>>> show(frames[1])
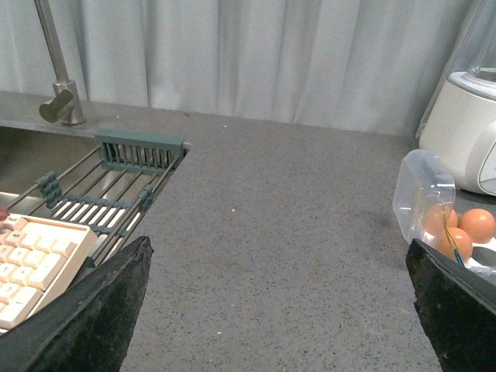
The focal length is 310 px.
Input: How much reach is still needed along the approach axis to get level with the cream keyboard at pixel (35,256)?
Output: 15.8 cm from the fingertips.
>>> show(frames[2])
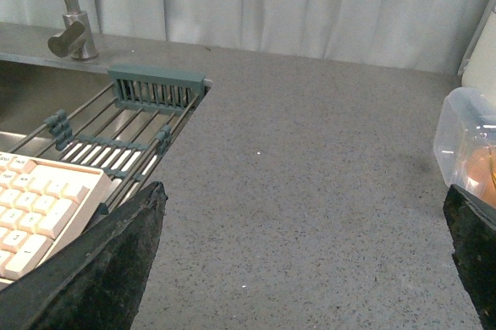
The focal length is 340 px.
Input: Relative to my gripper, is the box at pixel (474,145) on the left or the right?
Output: Right, that's it.
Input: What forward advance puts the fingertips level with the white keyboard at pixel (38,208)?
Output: Something like 15.2 cm.
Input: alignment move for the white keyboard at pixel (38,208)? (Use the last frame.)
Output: About 22.3 cm left and 14.7 cm down.
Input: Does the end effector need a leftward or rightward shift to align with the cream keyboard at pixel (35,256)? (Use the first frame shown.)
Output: Left.
